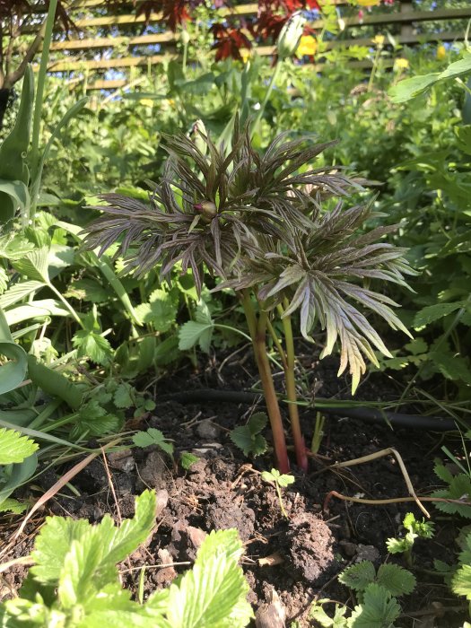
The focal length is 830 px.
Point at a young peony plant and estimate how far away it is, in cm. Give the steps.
Pixel: (266, 250)
Opposite edges: (166, 172), (387, 350)
Size in pixels = √((387 - 166)² + (350 - 172)²) = 284 px
Real size ≈ 22.2 cm
Depth = focal length × real size / size in pixels = 830 × 22.2 / 284 = 64.9 cm
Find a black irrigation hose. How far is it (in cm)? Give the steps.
Pixel: (328, 410)
Opposite edges: (161, 396), (455, 426)
Size in pixels = √((455 - 161)² + (426 - 396)²) = 296 px
Real size ≈ 28.5 cm
Depth = focal length × real size / size in pixels = 830 × 28.5 / 296 = 79.9 cm
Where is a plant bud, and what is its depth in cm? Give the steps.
Pixel: (290, 36)
Opposite edges: (280, 58), (300, 12)
Size in pixels = √((300 - 280)² + (58 - 12)²) = 50 px
Real size ≈ 5.8 cm
Depth = focal length × real size / size in pixels = 830 × 5.8 / 50 = 96.3 cm
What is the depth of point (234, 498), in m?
0.721
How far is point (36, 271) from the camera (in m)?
0.837
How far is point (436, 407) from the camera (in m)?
0.829
